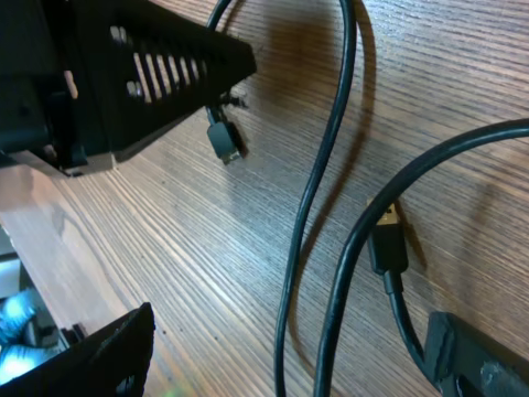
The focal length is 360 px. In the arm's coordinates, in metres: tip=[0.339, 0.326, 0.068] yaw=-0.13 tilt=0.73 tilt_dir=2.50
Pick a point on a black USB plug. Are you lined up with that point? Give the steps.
Black USB plug: pixel (385, 242)
Going straight down, the gripper lands at: (394, 270)
Error right in the picture ≈ -0.006 m
Error up in the picture ≈ 0.011 m
Picture right, in the arm's axes = (cos(yaw), sin(yaw)) = (cos(-0.13), sin(-0.13)) = (0.992, -0.130)
Picture up, in the arm's axes = (-sin(yaw), cos(yaw)) = (0.130, 0.992)
Move = error right × picture right + error up × picture up = -0.006 × (0.992, -0.130) + 0.011 × (0.130, 0.992) = (-0.005, 0.012) m
Goal = tip + move = (0.339, 0.326) + (-0.005, 0.012) = (0.334, 0.338) m
Length of the move = √((-0.005)² + 0.012²) = 0.013 m
Lined up (within 0.02 m)? 0.013 < 0.02, so yes
